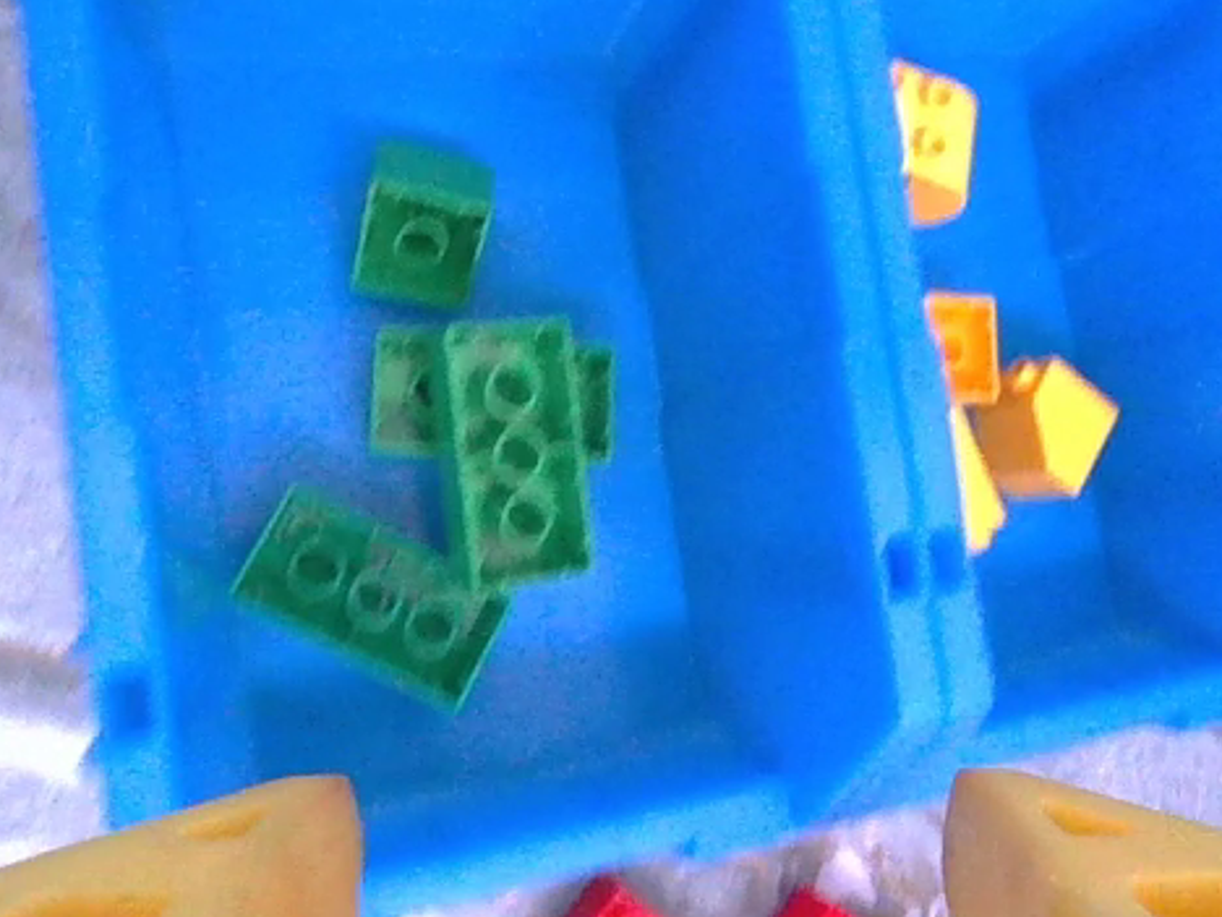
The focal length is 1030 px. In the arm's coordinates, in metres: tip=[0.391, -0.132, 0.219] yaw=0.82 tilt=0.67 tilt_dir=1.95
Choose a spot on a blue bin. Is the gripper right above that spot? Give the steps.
Blue bin: pixel (74, 340)
Going straight down, the gripper lands at: (431, 683)
Error right in the image ≈ -0.068 m
Error up in the image ≈ 0.062 m
Image right, in the arm's axes = (cos(yaw), sin(yaw)) = (cos(0.82), sin(0.82)) = (0.682, 0.731)
Image up, in the arm's axes = (-sin(yaw), cos(yaw)) = (-0.731, 0.682)
Move = error right × image right + error up × image up = -0.068 × (0.682, 0.731) + 0.062 × (-0.731, 0.682) = (-0.092, -0.007) m
New position = tip + move = (0.391, -0.132) + (-0.092, -0.007) = (0.299, -0.139) m
Distance to move = √((-0.092)² + (-0.007)²) = 0.092 m
Lined up (within 0.02 m)? 0.092 ≥ 0.02, so no
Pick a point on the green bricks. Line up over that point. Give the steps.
Green bricks: pixel (505, 445)
Going straight down, the gripper lands at: (431, 683)
Error right in the image ≈ 0.015 m
Error up in the image ≈ 0.058 m
Image right, in the arm's axes = (cos(yaw), sin(yaw)) = (cos(0.82), sin(0.82)) = (0.682, 0.731)
Image up, in the arm's axes = (-sin(yaw), cos(yaw)) = (-0.731, 0.682)
Move = error right × image right + error up × image up = 0.015 × (0.682, 0.731) + 0.058 × (-0.731, 0.682) = (-0.032, 0.051) m
New position = tip + move = (0.391, -0.132) + (-0.032, 0.051) = (0.359, -0.081) m
Distance to move = √((-0.032)² + 0.051²) = 0.060 m
Lined up already (within 0.02 m)? 0.060 ≥ 0.02, so no
